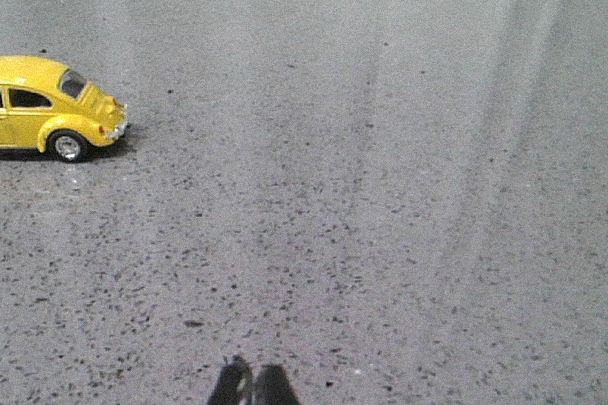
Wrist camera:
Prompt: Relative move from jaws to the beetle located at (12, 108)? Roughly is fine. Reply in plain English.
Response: Go 0.11 m to the left, 0.04 m up and 0.18 m forward.

